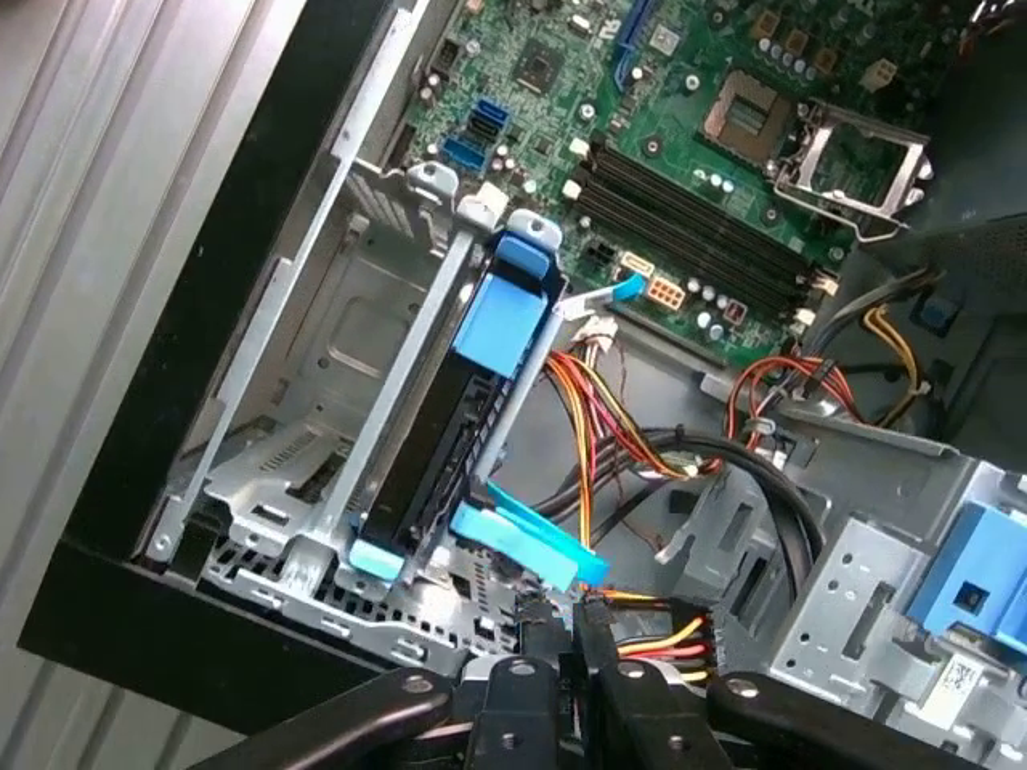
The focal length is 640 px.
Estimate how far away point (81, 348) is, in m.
0.333
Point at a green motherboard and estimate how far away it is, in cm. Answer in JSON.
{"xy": [676, 95], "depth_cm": 33.2}
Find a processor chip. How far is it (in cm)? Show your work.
Location: (746, 121)
Edges: (732, 153), (766, 85)
Span in the image = sqrt((766 - 732)**2 + (153 - 85)**2) = 76 px
True span ~ 4.1 cm
Depth = focal length * true span / span in the image = 640 * 4.1 / 76 = 34.5 cm
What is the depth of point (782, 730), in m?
0.100
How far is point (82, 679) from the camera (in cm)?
35.4
